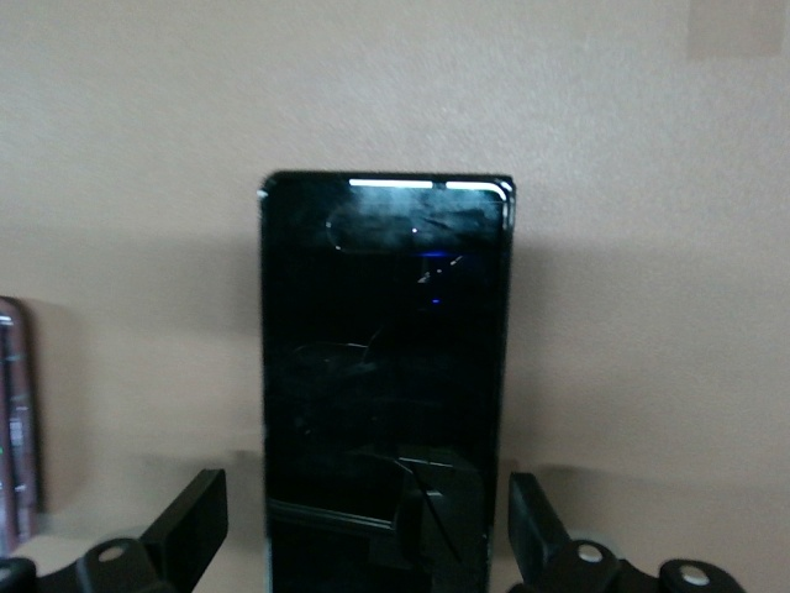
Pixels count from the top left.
Is the pale lilac-white phone inside 30 cm of the manipulator's finger tips? True or false? true
Distance and direction, both horizontal and vertical, from the gripper's aim to the long slim black slab (centimetres)? No need to be exact. Leave out the unit. Count right and up as positive. [+1, +5]
how far away is the long slim black slab from the camera in this shot
Measure in centimetres. No need to be exact. Leave out the unit. 13
